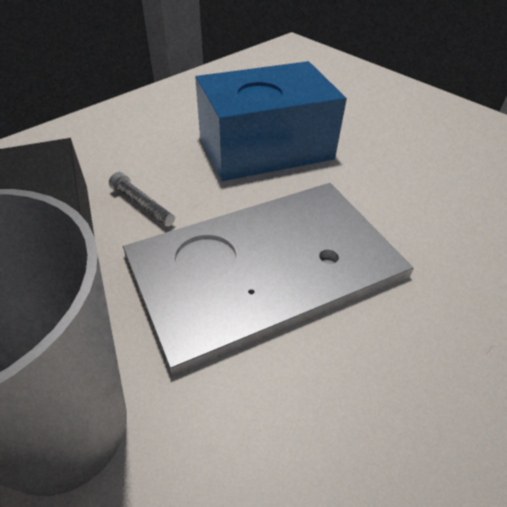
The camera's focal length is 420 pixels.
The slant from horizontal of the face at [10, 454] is 83°.
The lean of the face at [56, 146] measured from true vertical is 90°.
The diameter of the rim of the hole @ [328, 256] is 1.3 centimeters.
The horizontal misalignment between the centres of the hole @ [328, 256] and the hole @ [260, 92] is 13.9 centimeters.
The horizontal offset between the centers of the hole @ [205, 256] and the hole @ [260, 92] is 13.7 centimeters.
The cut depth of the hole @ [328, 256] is 0.8 centimeters.
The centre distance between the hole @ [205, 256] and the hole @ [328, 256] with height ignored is 8.1 centimeters.
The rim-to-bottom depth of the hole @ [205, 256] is 0.4 centimeters.
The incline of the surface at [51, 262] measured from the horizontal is 83°.
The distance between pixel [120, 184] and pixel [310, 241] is 15.1 centimeters.
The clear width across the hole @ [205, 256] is 4.0 centimeters.
